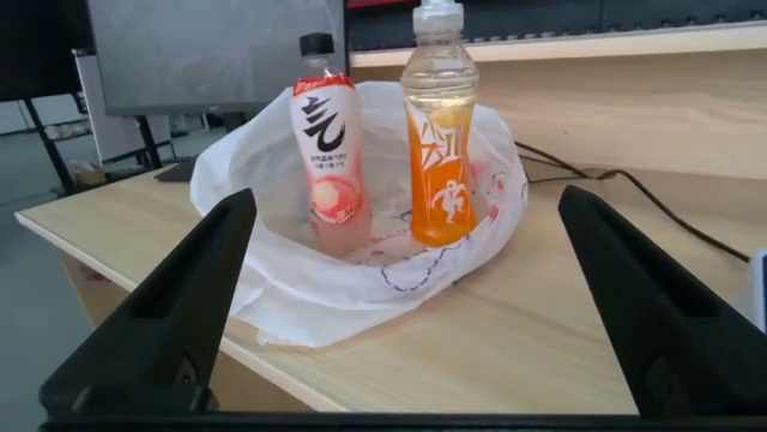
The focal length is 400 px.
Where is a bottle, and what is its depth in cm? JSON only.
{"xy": [440, 76], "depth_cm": 31.4}
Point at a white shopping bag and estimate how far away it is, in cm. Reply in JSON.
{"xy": [313, 298], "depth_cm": 31.9}
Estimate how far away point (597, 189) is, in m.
0.503
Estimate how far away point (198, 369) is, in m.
0.083
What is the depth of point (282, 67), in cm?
64.2
